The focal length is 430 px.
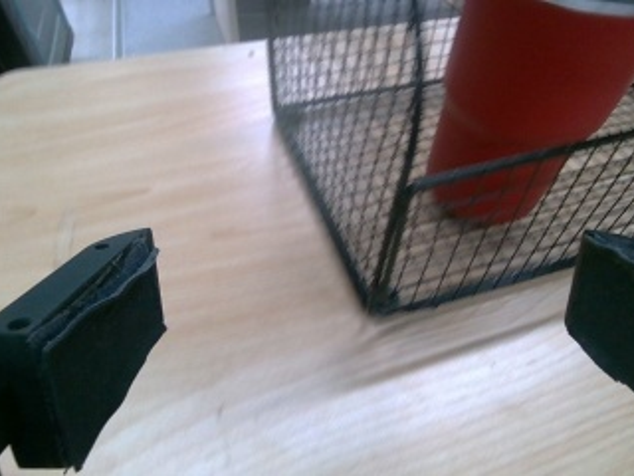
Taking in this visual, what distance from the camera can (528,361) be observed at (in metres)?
0.21

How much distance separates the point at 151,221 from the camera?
0.27 metres

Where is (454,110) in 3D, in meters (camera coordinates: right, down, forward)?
(0.071, -0.065, 0.219)

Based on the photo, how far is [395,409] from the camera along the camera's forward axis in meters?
0.20

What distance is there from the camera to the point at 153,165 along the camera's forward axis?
0.31m

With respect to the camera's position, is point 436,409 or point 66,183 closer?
point 436,409

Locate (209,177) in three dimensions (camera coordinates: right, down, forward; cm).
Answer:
(-7.5, -4.2, 29.9)

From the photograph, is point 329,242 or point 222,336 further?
point 329,242

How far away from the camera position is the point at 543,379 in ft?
0.69

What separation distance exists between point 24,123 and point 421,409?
350mm

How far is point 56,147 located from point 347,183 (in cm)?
21.6

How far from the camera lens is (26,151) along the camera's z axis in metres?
0.31

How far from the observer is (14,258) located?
248mm

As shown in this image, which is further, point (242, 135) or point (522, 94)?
point (242, 135)

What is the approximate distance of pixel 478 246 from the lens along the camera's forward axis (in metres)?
0.26

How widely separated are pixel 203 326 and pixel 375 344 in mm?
89

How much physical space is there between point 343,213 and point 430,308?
0.267 feet

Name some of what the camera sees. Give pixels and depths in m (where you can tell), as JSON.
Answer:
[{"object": "red cup", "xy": [533, 110], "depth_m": 0.188}, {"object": "basket mesh", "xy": [365, 179]}]
